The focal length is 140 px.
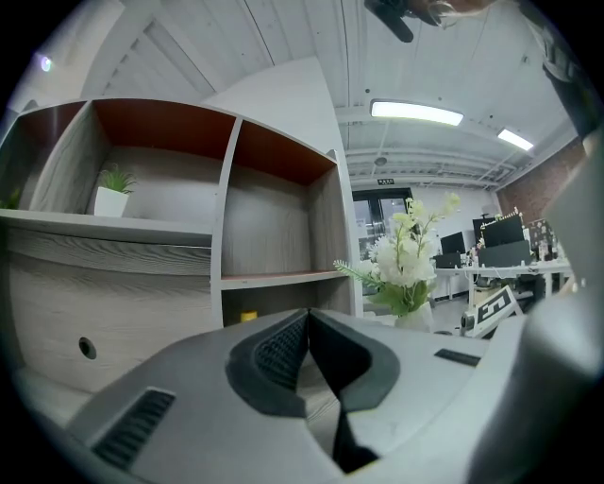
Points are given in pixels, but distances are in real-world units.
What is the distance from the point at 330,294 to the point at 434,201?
3.900m

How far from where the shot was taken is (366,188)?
3.010 meters

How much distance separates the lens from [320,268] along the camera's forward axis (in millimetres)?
364

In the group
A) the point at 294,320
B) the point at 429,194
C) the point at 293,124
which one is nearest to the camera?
the point at 294,320

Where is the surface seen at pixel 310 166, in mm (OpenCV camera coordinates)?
(18, -190, 343)

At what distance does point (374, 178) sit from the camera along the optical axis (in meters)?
2.707

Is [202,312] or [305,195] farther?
[305,195]

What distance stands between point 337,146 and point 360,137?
6.289 feet

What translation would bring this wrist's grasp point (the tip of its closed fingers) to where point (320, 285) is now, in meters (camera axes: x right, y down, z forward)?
(0.035, 0.067, 0.253)

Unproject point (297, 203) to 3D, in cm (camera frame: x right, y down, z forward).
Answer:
(-1.8, -10.5, 40.0)

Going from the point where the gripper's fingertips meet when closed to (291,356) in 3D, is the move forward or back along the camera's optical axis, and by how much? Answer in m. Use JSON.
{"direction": "back", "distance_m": 0.029}

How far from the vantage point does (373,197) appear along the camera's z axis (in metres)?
3.009

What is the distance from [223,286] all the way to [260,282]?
0.156ft

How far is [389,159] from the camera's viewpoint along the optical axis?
2.006 metres

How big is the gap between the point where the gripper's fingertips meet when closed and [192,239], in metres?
0.181

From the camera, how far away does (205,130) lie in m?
0.199

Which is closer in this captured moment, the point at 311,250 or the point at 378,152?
the point at 311,250

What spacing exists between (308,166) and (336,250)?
0.729ft

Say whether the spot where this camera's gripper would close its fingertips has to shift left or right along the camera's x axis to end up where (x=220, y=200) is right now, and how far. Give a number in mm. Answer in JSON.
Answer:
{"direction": "left", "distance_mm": 113}

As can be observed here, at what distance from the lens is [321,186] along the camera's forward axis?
379mm

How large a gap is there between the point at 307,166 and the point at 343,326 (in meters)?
0.358

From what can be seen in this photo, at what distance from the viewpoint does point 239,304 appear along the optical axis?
262mm

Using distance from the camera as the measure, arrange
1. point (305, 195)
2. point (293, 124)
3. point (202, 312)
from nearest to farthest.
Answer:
point (202, 312) → point (305, 195) → point (293, 124)

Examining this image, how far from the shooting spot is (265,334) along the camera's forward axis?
71 mm

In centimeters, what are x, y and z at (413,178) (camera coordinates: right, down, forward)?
(230.2, -130.4, 241.5)

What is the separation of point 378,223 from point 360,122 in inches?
80.62
